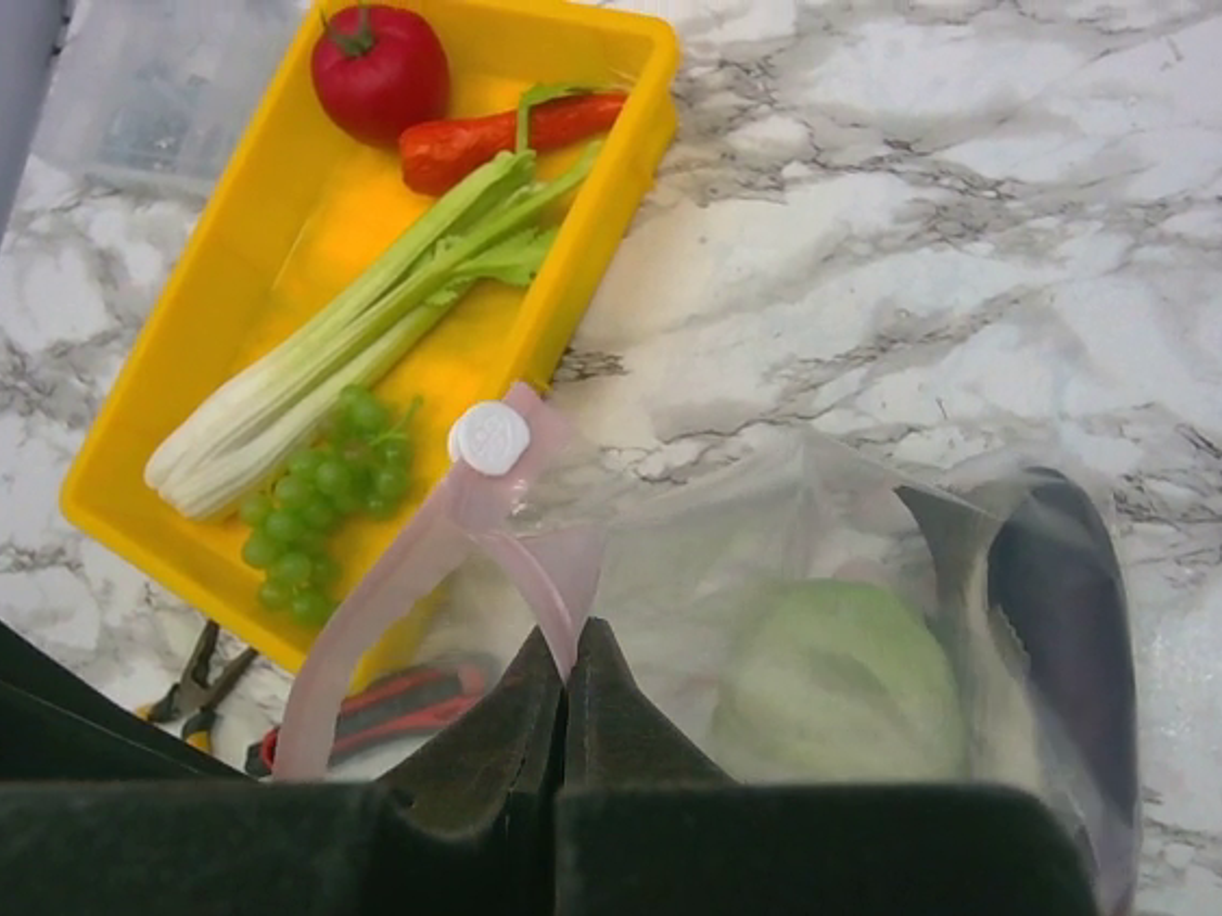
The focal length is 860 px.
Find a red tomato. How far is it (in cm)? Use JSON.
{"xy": [380, 77], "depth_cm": 48.1}
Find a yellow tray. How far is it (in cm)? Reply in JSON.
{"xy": [309, 205], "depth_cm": 54.8}
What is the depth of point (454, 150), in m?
0.484
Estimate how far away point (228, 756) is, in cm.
49.3
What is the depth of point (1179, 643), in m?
0.345
